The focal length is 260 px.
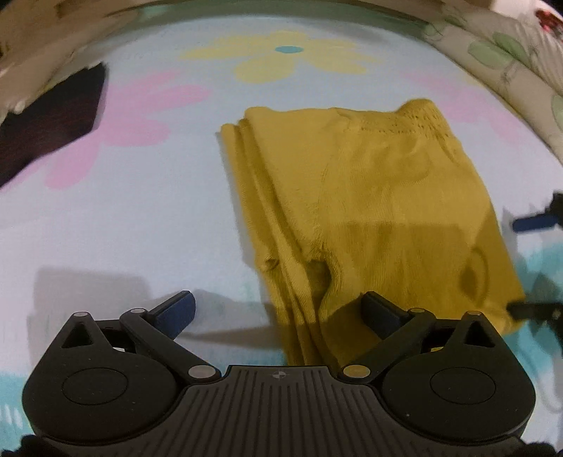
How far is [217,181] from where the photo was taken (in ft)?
0.608

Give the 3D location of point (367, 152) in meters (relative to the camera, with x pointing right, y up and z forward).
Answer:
(0.066, 0.063, 0.180)

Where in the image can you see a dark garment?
(53, 123)

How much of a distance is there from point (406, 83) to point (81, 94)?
484 millimetres

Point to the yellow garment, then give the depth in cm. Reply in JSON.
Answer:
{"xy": [369, 197], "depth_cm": 15.8}

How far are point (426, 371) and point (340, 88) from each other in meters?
0.317

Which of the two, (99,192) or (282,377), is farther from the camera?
(99,192)

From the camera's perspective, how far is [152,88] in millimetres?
268

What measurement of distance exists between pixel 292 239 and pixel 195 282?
0.200ft

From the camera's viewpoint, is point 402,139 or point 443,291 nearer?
point 443,291

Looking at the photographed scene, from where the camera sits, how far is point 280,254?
0.142m

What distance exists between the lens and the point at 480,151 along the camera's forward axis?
0.244 metres

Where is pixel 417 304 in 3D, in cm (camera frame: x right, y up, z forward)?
(8.1, -4.0, 13.4)

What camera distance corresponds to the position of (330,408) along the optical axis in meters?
0.049

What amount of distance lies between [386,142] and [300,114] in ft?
0.239

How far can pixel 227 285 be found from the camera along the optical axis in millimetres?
144

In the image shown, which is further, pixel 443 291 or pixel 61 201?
pixel 61 201

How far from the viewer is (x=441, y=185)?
163mm

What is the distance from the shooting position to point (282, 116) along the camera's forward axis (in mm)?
193
